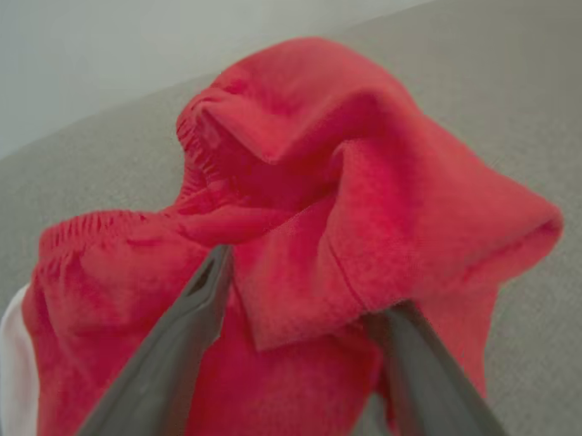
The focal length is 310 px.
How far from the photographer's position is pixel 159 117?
0.753 feet

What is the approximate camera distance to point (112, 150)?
0.658ft

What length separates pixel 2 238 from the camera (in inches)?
6.19

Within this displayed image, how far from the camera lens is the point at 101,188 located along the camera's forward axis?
0.579ft

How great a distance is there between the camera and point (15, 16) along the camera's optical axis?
1.020 feet

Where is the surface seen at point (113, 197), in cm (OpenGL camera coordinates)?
(-9.7, 1.1, -17.2)

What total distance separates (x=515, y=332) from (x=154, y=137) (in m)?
0.23

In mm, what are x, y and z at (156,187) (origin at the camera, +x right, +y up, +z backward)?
(-75, 17, -177)

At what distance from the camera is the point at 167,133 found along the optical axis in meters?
0.21

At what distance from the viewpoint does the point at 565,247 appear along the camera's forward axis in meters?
0.16

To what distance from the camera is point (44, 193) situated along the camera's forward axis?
0.17 m

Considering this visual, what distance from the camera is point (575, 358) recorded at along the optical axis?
12.1 cm

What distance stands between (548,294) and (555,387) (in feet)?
0.15

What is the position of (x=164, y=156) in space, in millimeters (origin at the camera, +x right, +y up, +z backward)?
(-78, 38, -196)
